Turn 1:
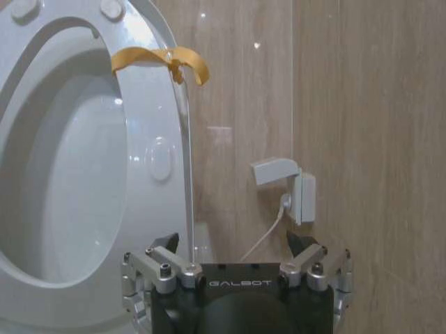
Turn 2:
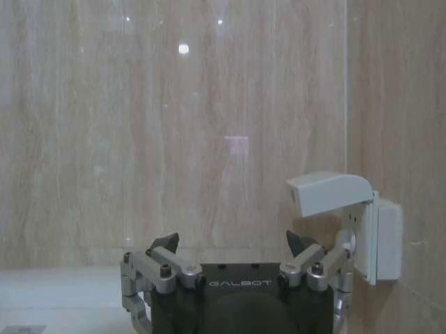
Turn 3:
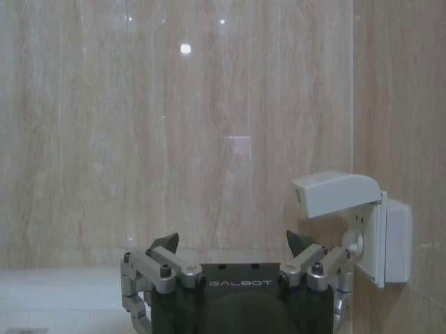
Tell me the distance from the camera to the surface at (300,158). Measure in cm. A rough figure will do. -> 46 centimetres
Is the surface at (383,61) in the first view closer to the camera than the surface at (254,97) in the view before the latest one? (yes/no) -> Yes
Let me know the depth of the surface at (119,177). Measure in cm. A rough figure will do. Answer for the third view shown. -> 46 centimetres
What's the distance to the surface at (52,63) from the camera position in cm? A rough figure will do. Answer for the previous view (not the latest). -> 48 centimetres
